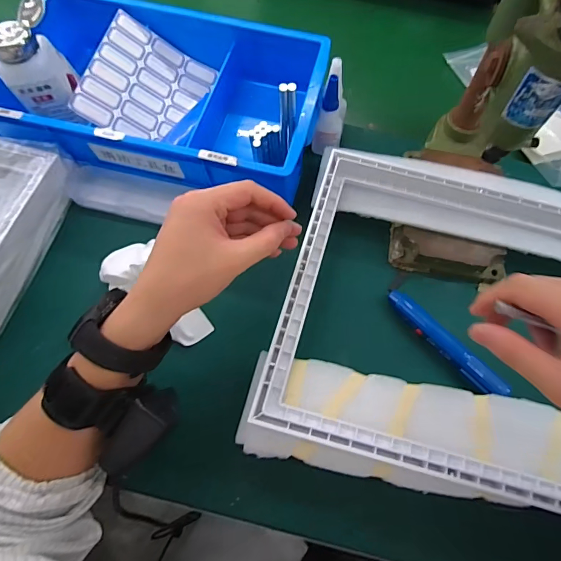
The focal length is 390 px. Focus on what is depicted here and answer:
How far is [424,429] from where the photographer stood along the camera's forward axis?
0.33 metres

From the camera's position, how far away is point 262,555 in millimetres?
495

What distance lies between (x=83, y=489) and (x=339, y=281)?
0.28 m

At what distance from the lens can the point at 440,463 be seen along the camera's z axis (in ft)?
1.02

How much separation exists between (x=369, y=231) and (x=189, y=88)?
29.7 cm

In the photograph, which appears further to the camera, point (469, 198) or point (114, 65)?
point (114, 65)

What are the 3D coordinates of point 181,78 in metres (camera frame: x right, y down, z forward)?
(-0.122, -0.260, 0.487)

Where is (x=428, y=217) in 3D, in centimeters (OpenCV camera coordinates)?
(16.5, -7.0, 40.2)

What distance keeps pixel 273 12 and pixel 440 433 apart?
75.2cm

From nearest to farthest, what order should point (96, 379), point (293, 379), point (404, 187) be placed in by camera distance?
point (96, 379)
point (293, 379)
point (404, 187)

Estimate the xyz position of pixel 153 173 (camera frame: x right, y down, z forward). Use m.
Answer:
(-0.138, -0.121, 0.439)

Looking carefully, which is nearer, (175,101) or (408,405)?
(408,405)

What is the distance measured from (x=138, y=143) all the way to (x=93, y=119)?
0.08 m

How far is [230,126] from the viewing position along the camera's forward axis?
505 mm

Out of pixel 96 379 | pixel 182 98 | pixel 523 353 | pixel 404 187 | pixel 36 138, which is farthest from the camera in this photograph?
pixel 182 98

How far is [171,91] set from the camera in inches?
18.79

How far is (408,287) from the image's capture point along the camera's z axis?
1.346 feet

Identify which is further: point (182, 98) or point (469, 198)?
point (182, 98)

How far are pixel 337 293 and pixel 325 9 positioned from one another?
561 millimetres

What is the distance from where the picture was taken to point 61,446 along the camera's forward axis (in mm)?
315

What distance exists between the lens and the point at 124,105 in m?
0.45

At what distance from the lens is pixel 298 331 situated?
355mm

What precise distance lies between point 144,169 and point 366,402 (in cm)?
33.3
